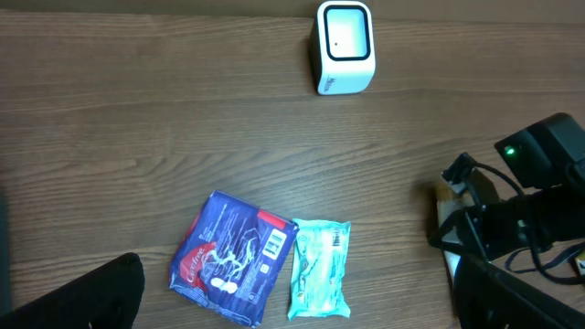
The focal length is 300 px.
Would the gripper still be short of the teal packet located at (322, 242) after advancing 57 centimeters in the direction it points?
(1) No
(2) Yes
1
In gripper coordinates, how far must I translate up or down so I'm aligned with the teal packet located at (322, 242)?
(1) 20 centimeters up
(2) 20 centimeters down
2
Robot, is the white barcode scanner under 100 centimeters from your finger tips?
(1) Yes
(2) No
1
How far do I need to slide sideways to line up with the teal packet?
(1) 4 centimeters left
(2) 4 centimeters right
2
